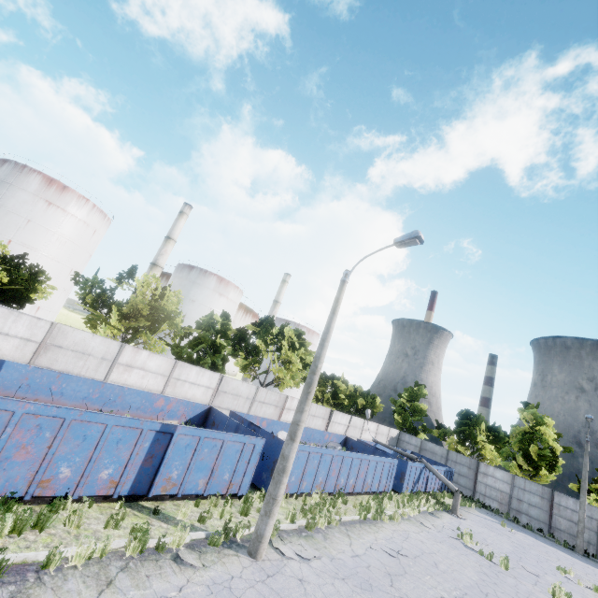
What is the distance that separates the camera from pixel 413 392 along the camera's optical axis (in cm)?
3909

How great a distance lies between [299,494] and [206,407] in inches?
236

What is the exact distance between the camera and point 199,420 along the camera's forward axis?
14.6 meters

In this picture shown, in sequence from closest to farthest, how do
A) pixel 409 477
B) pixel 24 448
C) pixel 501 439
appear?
pixel 24 448
pixel 409 477
pixel 501 439

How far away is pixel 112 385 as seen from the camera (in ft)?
38.9

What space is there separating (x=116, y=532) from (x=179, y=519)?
191 cm

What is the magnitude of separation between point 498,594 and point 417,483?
12.0 metres

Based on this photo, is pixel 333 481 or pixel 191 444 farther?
pixel 333 481

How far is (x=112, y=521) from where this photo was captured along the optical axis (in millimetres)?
7301

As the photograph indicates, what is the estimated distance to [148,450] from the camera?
29.0ft

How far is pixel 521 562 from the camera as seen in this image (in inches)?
639

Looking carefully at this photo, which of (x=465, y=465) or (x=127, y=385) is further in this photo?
(x=465, y=465)

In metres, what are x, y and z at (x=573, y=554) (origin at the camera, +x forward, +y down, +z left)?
(22.34, 19.10, -20.49)

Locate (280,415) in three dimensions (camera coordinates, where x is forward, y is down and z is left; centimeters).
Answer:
(2197, 855, 134)

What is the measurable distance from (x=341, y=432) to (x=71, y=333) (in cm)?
2273

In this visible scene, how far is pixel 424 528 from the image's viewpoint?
52.3ft

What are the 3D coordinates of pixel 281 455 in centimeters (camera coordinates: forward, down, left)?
(897, 469, 52)

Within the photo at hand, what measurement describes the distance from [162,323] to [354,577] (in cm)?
1653

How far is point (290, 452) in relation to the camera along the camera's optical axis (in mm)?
8906

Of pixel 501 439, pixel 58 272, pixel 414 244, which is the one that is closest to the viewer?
pixel 414 244

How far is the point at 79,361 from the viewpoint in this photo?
13.3 m

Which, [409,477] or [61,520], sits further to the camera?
[409,477]

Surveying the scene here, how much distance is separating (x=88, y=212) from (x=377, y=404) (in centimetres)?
4377
